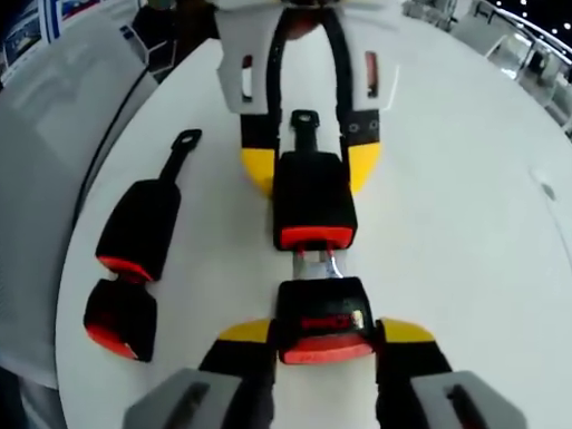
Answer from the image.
Q1. Need depth of the spot at (502, 328) from the camera. (in mm)
A1. 108

Q2. Need depth of the spot at (345, 217) from the camera. (in mm)
A2. 133

Q3. Need depth of the spot at (283, 246) from the camera. (in mm)
A3. 144

Q4. Need depth of the spot at (330, 301) from the camera. (in mm)
A4. 112

Q5. Need depth of the spot at (473, 270) from the camera. (in mm)
A5. 138

Q6. Need depth of the spot at (176, 181) from the camera. (in mm)
A6. 191

Q7. How much is the distance from the spot at (458, 324) to the spot at (176, 181) in mm?
A7. 249

